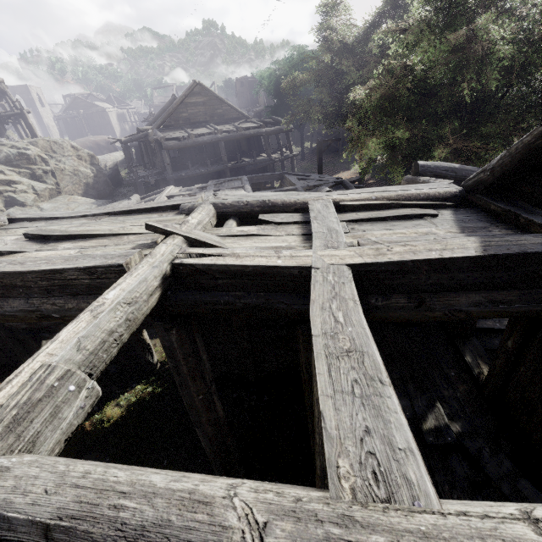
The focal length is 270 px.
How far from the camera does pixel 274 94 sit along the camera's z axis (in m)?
32.5

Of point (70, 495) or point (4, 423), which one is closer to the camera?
point (70, 495)

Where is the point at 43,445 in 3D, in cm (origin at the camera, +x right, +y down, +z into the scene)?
(-123, 94, 147)

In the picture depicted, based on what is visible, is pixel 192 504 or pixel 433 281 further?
pixel 433 281

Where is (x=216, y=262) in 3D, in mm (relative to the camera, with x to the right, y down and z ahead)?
(-598, -97, 2965)

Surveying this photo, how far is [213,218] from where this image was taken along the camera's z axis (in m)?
4.71

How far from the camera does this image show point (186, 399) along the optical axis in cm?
425

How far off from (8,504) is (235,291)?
7.39ft

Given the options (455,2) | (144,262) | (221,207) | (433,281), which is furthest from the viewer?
(455,2)

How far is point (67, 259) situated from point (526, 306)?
16.9 ft

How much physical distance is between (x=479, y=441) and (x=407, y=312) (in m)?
2.62

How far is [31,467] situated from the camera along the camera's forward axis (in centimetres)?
124

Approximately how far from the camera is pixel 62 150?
22.5 m

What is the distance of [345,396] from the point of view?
1383mm

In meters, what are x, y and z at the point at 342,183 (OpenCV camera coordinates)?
(3.38, -4.14, 12.80)

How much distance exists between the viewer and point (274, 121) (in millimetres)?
25938

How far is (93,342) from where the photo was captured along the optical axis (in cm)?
209

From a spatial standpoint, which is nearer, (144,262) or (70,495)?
(70,495)

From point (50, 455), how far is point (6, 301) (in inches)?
121

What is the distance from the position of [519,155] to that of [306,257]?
9.13ft

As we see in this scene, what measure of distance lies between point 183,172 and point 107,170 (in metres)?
13.7

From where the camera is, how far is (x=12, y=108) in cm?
2895

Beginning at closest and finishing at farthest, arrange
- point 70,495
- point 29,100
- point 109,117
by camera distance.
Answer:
1. point 70,495
2. point 109,117
3. point 29,100
